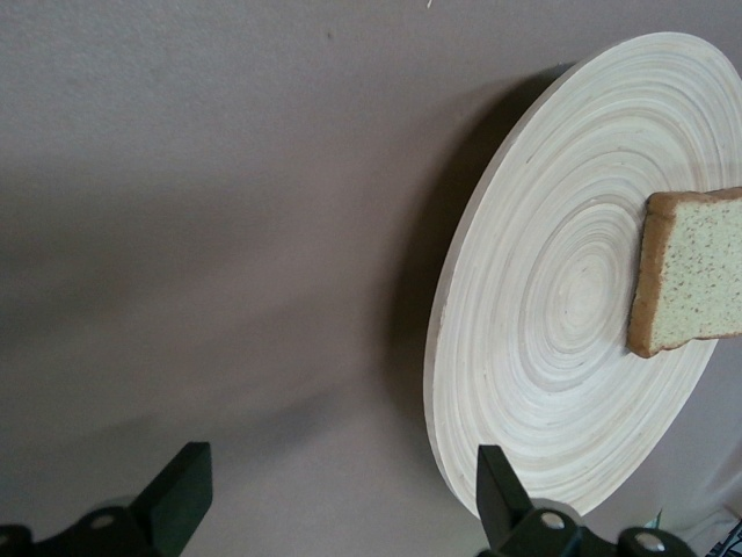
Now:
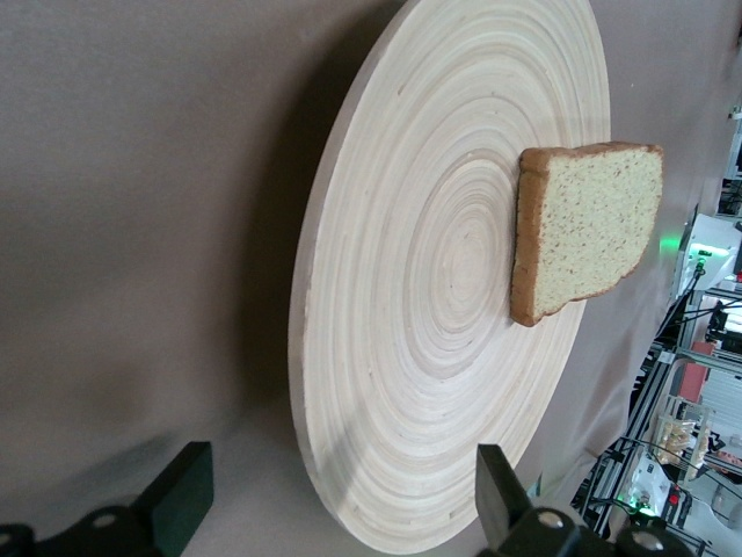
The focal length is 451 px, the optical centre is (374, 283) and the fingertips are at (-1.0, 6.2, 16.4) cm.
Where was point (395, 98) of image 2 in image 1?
[524, 166]
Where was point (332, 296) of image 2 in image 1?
[460, 311]
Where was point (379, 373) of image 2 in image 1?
[492, 376]
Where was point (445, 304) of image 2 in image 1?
[559, 327]
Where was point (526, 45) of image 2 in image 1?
[658, 106]
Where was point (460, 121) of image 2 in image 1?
[585, 173]
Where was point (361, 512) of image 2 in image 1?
[465, 480]
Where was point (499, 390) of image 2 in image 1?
[607, 413]
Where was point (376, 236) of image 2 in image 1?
[499, 268]
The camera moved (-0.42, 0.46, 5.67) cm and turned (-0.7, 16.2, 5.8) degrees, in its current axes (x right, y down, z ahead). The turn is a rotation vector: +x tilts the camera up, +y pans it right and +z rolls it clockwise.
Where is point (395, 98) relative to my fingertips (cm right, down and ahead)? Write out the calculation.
Same point in image 1: (524, 166)
Lens distortion: small
With the camera's turn undone = (524, 166) rotated by (0.7, -16.2, -5.8) degrees = (380, 158)
Disparity in y = 158 − 98 = 60 px
Pixels from centre = 158 − 283 = -125 px
Depth = (focal length × move down − pixels from centre × move ahead) / disparity = (451 × 0.46 − (-125) × 5.67) / 60 = (207.46 − (-708.75)) / 60 = 916.21 / 60 = 15.3 cm
Right of the camera = (x − centre x) × depth / focal length = (395 − 374) × 15.3 / 451 = 0.7 cm
Down from the camera = (y − centre y) × depth / focal length = (98 − 283) × 15.3 / 451 = -6.3 cm
From the fingertips = (right, down, depth) − fingertips = (0.7, -6.3, 15.3) − (-1.0, 6.2, 16.4) = (1.7, -12.5, -1.1) cm
If I closed now, would that point be between the fingertips? no
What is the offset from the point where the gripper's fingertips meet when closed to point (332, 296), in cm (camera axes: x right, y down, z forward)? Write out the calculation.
Same point in image 1: (460, 311)
Lens distortion: small
With the camera's turn undone = (460, 311) rotated by (0.7, -16.2, -5.8) degrees = (334, 303)
Disparity in y = 303 − 296 = 7 px, too small to triangulate
Estimated depth ≈ 14.9 cm
Right of the camera = (x − centre x) × depth / focal length = (332 − 374) × 14.9 / 451 = -1.4 cm
Down from the camera = (y − centre y) × depth / focal length = (296 − 283) × 14.9 / 451 = 0.4 cm
From the fingertips = (right, down, depth) − fingertips = (-1.4, 0.4, 14.9) − (-1.0, 6.2, 16.4) = (-0.4, -5.8, -1.5) cm
If I closed now, would that point be between the fingertips? no
